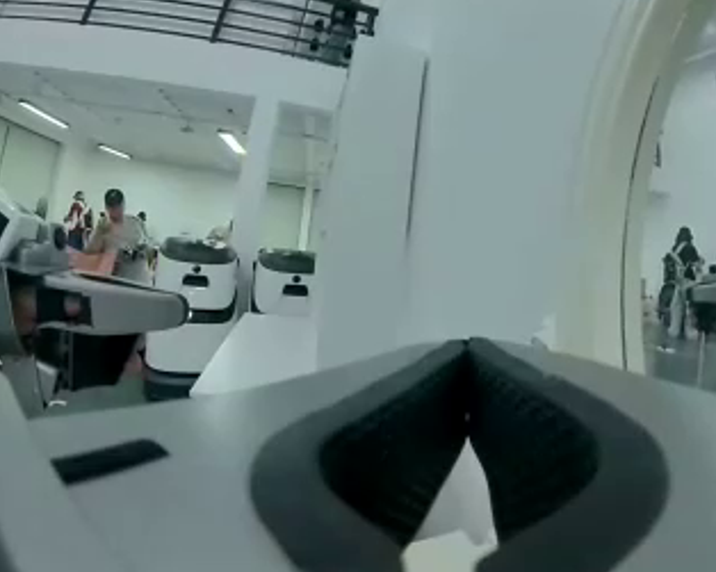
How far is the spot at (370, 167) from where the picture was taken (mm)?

1010 millimeters

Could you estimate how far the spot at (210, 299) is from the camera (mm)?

2377 millimeters

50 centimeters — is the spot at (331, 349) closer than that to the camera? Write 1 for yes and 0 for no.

0

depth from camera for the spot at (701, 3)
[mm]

112 millimeters

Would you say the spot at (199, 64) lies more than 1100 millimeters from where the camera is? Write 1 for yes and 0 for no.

1

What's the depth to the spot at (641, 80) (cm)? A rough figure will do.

17 centimeters

